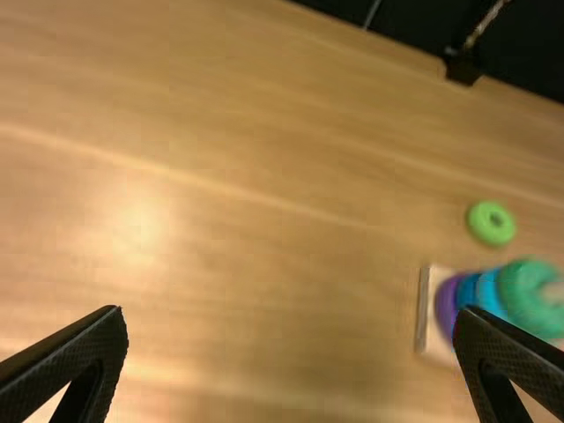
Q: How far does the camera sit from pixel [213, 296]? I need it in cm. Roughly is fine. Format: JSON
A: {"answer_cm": 28}
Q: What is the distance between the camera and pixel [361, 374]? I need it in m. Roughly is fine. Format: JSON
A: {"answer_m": 0.28}
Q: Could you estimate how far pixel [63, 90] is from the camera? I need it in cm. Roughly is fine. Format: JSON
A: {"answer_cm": 33}
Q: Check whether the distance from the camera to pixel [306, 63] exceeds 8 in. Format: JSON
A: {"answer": true}
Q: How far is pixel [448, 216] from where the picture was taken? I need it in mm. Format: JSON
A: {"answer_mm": 387}
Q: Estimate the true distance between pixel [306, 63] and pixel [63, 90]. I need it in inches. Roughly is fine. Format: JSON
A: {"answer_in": 11}
